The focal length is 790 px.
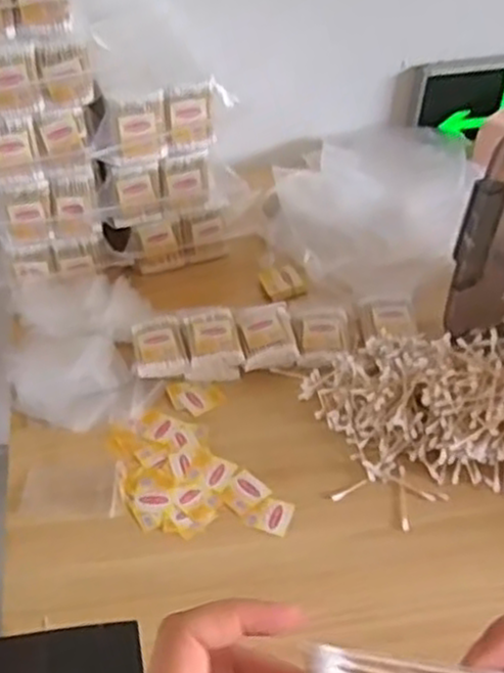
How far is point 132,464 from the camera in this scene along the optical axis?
2.528 ft

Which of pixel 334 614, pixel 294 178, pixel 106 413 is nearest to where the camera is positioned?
pixel 334 614

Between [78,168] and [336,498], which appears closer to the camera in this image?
[336,498]

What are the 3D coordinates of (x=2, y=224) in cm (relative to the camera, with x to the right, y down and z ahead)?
(-28.8, -12.7, 90.7)

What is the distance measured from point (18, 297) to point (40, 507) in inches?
11.69

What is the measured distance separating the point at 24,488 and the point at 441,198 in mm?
613

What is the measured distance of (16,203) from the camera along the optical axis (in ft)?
2.948

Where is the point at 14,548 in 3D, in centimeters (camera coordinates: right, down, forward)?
(-22.0, 19.6, 69.2)

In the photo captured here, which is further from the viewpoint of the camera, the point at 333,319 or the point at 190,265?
the point at 190,265

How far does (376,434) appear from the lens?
78.5cm

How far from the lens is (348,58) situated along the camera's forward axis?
1.165 meters

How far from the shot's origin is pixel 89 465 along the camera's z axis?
2.543 feet

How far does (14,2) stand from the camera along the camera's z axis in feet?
2.558

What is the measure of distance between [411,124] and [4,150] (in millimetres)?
579

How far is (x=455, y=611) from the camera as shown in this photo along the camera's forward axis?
25.80 inches

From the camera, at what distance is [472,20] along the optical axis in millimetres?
1254

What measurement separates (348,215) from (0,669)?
2.183 ft

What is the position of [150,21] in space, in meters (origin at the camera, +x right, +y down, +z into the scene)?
(-0.133, -0.389, 1.060)

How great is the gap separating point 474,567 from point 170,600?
0.265 meters

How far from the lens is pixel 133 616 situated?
650 mm

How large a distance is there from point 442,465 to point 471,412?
0.055 m

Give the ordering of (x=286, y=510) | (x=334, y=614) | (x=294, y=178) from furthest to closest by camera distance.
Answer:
1. (x=294, y=178)
2. (x=286, y=510)
3. (x=334, y=614)

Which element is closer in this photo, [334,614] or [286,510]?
[334,614]
